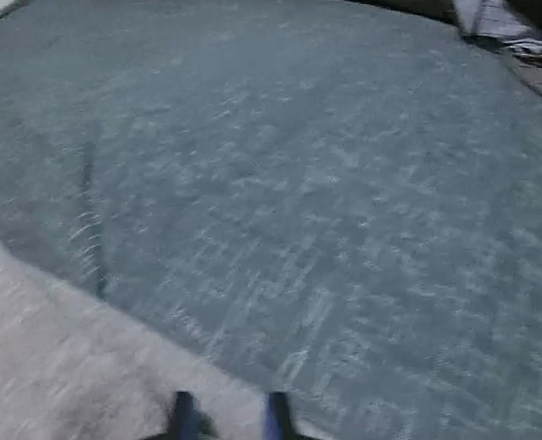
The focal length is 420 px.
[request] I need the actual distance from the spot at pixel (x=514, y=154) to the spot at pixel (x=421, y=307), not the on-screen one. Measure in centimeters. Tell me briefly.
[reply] Around 18.9 cm, point to point.
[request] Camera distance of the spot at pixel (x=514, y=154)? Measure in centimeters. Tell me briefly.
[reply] Roughly 29.1 cm from the viewpoint.
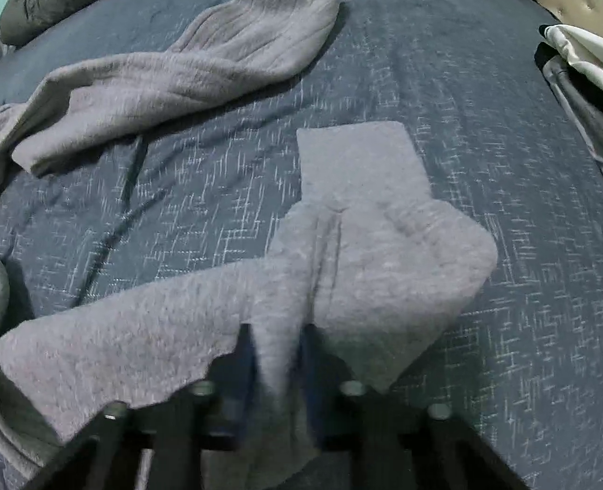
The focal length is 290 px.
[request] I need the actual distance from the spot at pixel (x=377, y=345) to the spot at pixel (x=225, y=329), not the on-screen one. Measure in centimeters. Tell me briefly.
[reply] Around 6.5 cm, point to point.
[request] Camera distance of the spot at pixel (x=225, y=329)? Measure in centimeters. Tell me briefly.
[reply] Roughly 11.5 cm from the viewpoint.
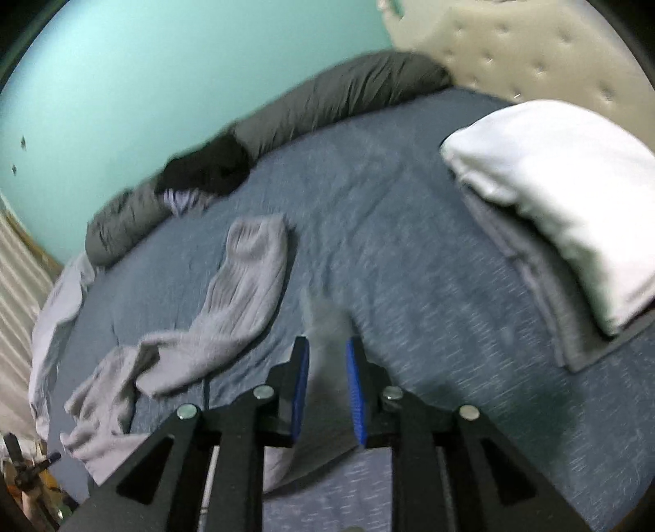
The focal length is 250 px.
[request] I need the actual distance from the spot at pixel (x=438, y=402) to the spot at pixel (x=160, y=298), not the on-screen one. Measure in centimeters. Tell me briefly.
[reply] Around 59.3 cm, point to point.
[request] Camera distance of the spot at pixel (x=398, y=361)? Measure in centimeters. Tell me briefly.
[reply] Roughly 24.2 cm from the viewpoint.
